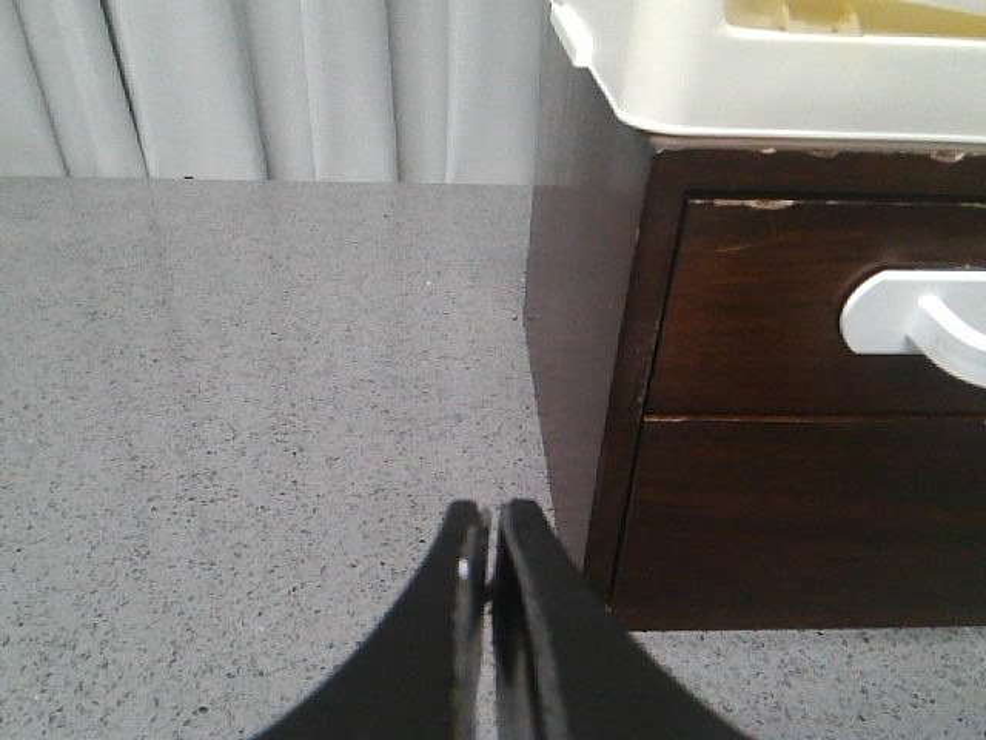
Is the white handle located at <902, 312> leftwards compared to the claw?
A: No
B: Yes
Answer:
A
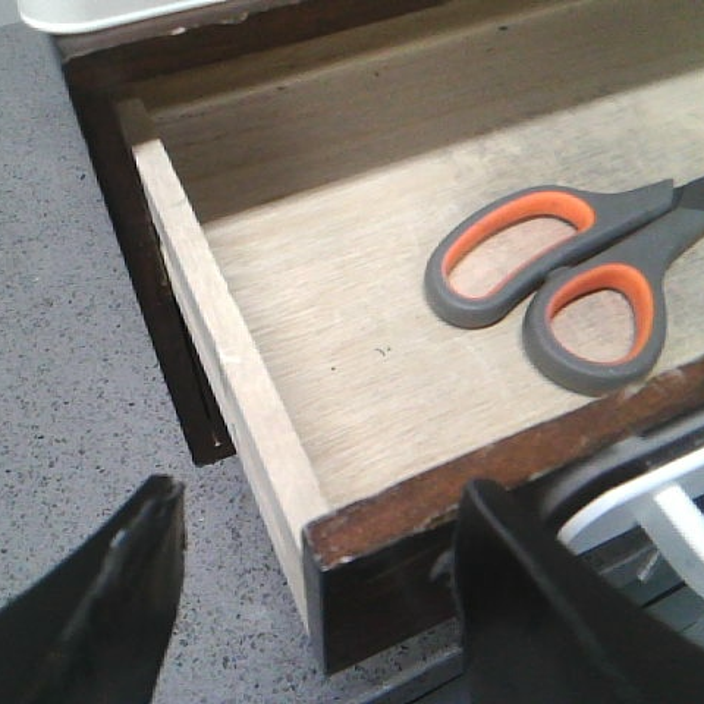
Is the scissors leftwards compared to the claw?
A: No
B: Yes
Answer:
A
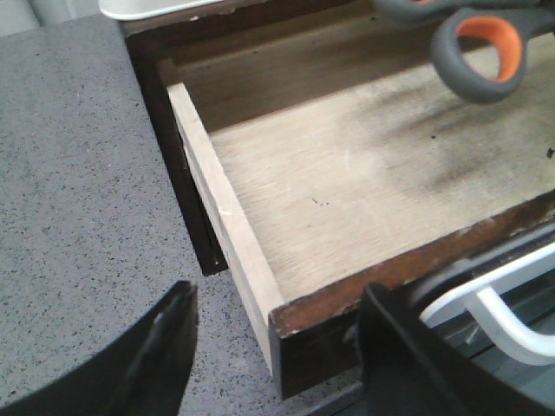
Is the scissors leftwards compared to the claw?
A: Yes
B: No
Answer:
B
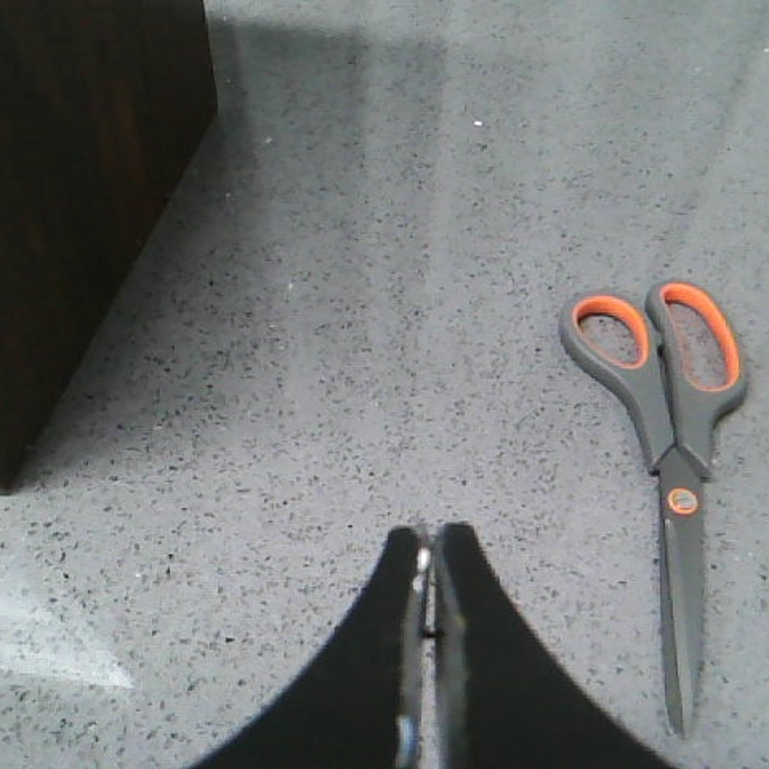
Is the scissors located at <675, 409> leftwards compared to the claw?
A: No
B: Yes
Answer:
A
